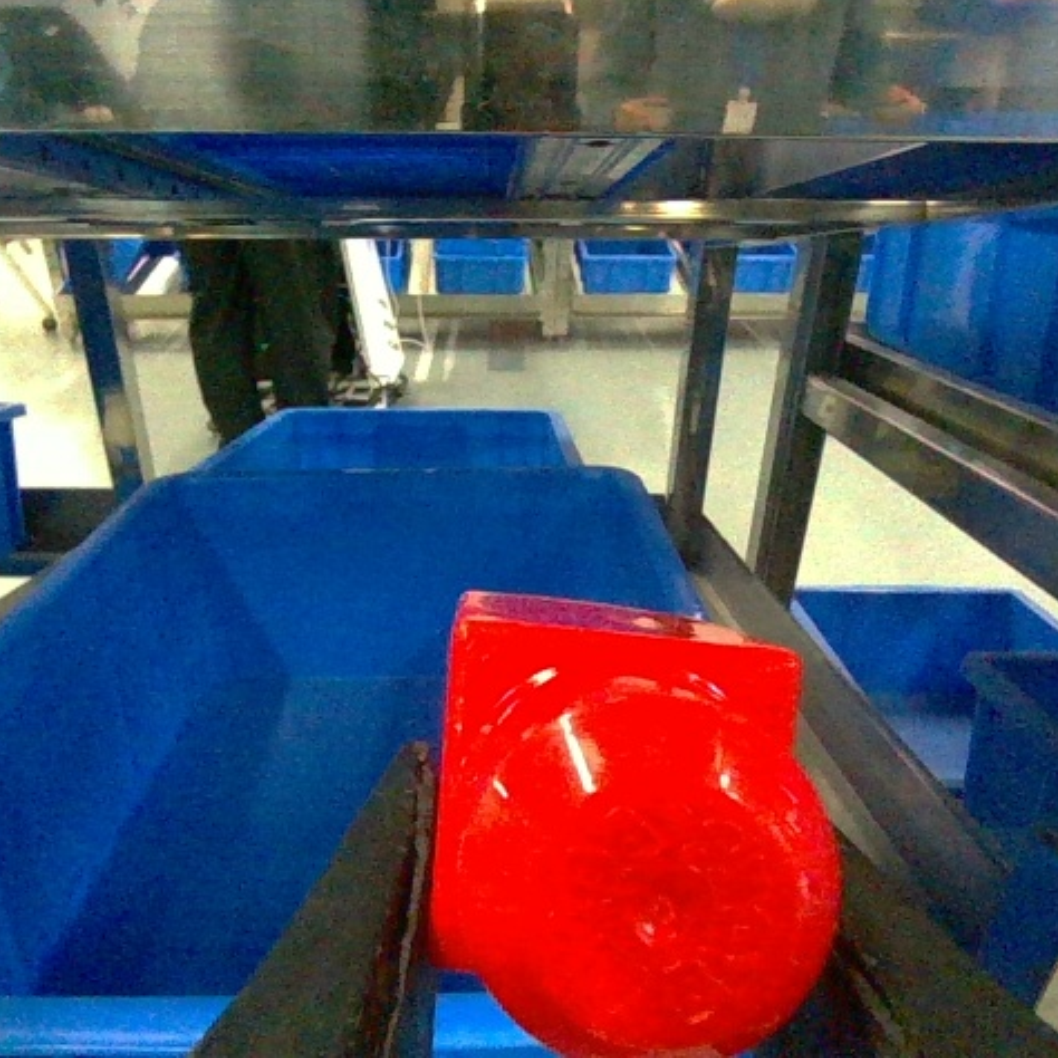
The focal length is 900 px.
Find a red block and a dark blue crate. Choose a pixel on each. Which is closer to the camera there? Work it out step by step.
Red block: pixel (617, 844), depth ≈ 6.3 cm
Dark blue crate: pixel (206, 701), depth ≈ 64.0 cm
Comparison: 6.3 < 64.0
Answer: red block
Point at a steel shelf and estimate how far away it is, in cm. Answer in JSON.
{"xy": [784, 414], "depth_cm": 100.7}
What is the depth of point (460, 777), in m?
0.073
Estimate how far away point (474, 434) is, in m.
1.133
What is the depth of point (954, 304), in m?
0.813
